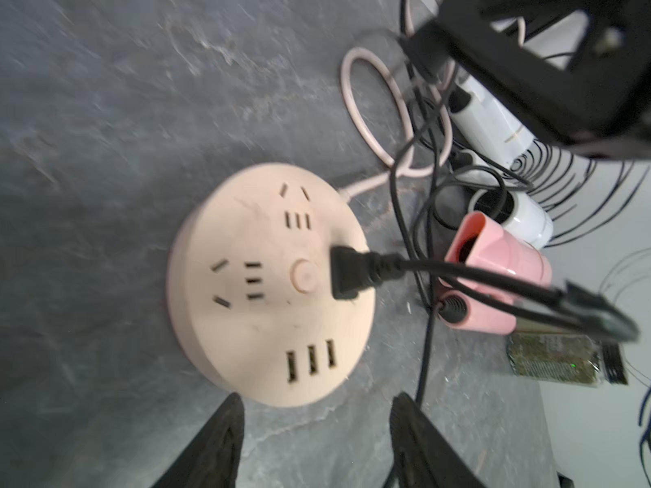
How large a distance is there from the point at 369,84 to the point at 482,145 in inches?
7.82

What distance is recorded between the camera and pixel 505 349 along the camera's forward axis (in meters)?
0.374

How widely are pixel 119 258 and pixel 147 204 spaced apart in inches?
0.96

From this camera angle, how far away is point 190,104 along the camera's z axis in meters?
0.140

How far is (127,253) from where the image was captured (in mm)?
111

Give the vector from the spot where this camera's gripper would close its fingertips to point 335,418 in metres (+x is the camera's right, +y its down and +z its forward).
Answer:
(0.008, 0.049, 0.072)

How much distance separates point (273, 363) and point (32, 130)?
123 millimetres

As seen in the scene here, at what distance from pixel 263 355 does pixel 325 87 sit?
0.191 meters

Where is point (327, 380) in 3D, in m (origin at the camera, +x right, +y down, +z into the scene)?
(0.001, 0.062, 0.131)

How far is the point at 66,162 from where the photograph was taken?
10.3 centimetres

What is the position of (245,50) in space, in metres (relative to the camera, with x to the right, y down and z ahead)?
(-0.050, -0.112, 0.170)

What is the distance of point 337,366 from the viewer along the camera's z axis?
0.137 metres

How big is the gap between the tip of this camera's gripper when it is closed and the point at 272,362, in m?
0.028

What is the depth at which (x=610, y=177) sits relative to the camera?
0.435m

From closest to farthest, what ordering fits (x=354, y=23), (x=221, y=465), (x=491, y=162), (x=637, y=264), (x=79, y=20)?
(x=221, y=465)
(x=79, y=20)
(x=354, y=23)
(x=491, y=162)
(x=637, y=264)

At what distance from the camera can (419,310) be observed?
0.818 feet

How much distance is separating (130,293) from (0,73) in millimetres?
86

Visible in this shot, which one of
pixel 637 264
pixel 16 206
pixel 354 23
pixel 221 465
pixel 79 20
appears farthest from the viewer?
pixel 637 264

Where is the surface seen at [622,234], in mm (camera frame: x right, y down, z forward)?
(448, -14, 423)

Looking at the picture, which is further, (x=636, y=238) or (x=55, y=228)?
(x=636, y=238)

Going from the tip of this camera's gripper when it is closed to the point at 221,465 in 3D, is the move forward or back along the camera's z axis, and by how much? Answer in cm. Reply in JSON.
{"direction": "back", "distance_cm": 2.3}

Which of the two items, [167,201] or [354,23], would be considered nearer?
[167,201]

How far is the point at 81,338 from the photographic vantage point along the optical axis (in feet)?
0.320

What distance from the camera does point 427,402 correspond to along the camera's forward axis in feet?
0.765

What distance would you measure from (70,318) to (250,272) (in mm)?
65

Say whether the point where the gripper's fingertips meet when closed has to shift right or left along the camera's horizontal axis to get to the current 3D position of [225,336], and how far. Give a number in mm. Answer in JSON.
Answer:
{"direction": "left", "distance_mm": 36}

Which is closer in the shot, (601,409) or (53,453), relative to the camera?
(53,453)
